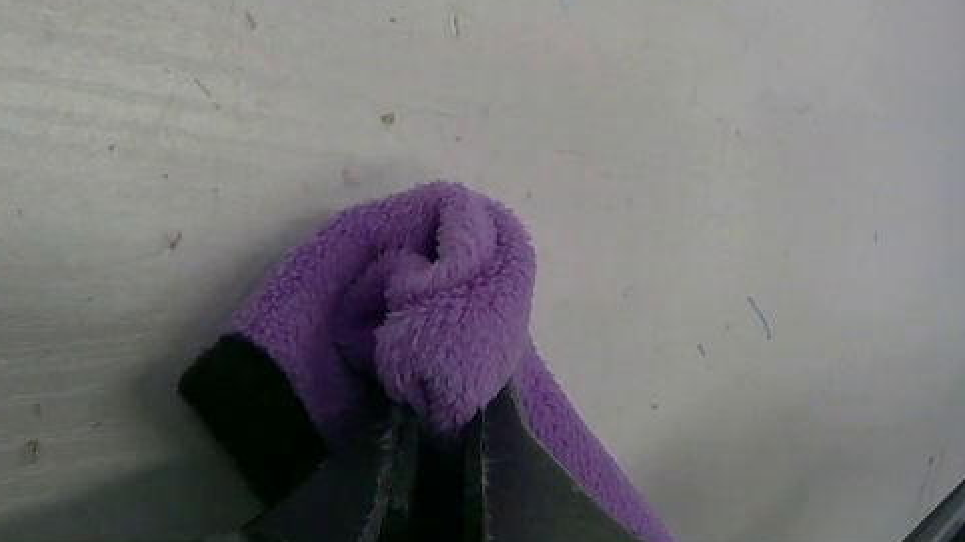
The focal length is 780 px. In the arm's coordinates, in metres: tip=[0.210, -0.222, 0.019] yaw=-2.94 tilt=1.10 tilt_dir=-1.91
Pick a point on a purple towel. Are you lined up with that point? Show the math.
Purple towel: at (405, 297)
Going straight down, the gripper lands at: (458, 381)
Offset right in the image ≈ -0.025 m
Offset up in the image ≈ 0.017 m
Image right, in the arm's axes = (cos(yaw), sin(yaw)) = (cos(-2.94), sin(-2.94)) = (-0.980, -0.200)
Image up, in the arm's axes = (-sin(yaw), cos(yaw)) = (0.200, -0.980)
Move = offset right × image right + offset up × image up = -0.025 × (-0.980, -0.200) + 0.017 × (0.200, -0.980) = (0.028, -0.012) m
Goal = tip + move = (0.210, -0.222) + (0.028, -0.012) = (0.238, -0.234) m
Length of the move = √(0.028² + (-0.012)²) = 0.030 m
Lined up (within 0.02 m)? 0.030 ≥ 0.02, so no
